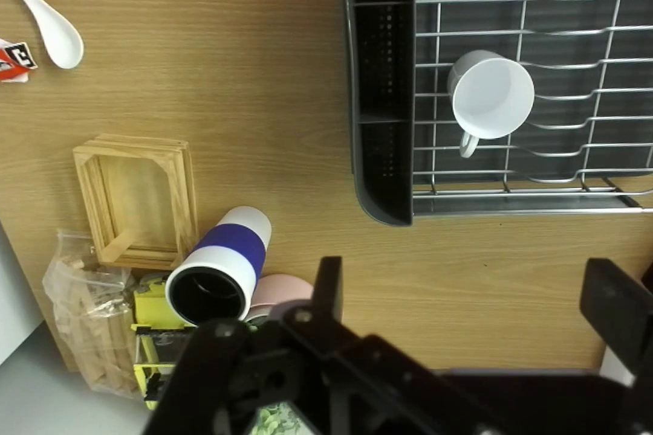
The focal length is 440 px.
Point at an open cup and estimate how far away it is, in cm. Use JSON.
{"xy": [494, 100], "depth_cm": 40.7}
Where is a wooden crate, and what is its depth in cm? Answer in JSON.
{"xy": [138, 205], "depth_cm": 60.7}
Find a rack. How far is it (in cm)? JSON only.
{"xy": [557, 109], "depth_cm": 50.7}
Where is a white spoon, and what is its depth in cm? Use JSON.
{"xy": [59, 39], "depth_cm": 48.8}
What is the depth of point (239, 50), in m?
0.51
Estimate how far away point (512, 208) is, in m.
0.49
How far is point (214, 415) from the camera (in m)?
0.08
